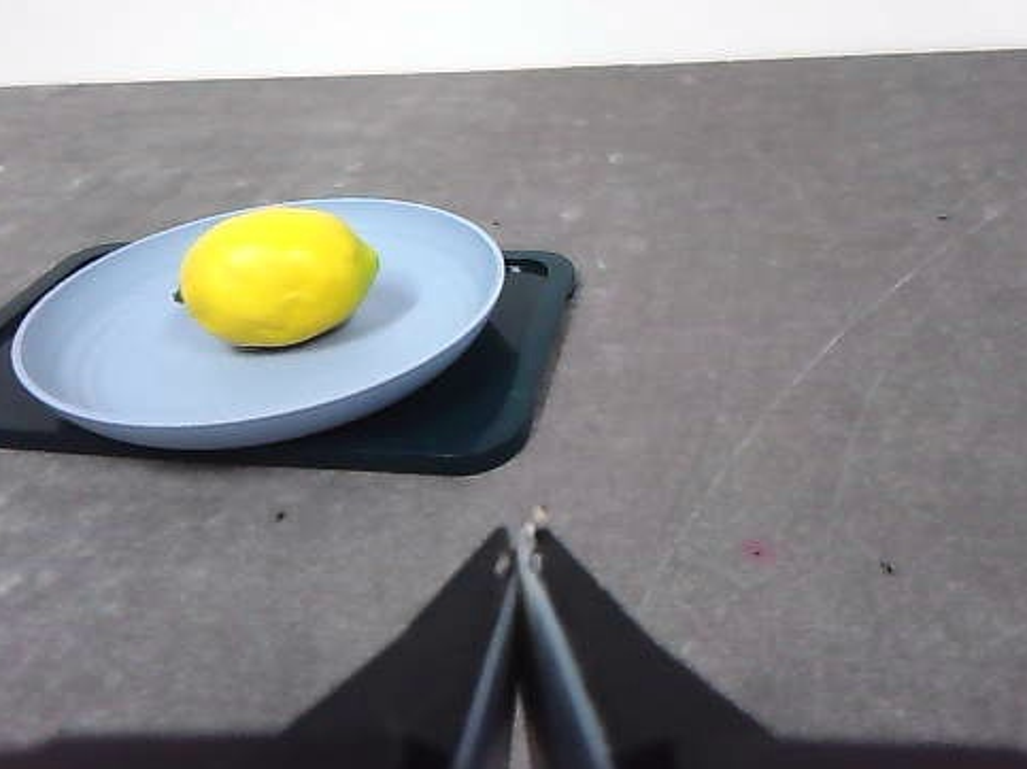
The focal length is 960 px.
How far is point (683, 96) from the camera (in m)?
0.690
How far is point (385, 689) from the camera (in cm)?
8.6
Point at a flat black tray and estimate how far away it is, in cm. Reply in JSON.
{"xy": [483, 417], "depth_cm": 36.6}
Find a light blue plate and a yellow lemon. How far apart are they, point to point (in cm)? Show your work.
Light blue plate: pixel (100, 366), depth ≈ 40.9 cm
Yellow lemon: pixel (275, 277), depth ≈ 38.5 cm
Offset in the image plane ≈ 8.8 cm
Depth offset = 40.9 - 38.5 = 2.4 cm
Straight-line distance = √(offset in the image plane² + depth offset²) = √(8.8² + 2.4²) = 9.1 cm
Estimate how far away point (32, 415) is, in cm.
39.3
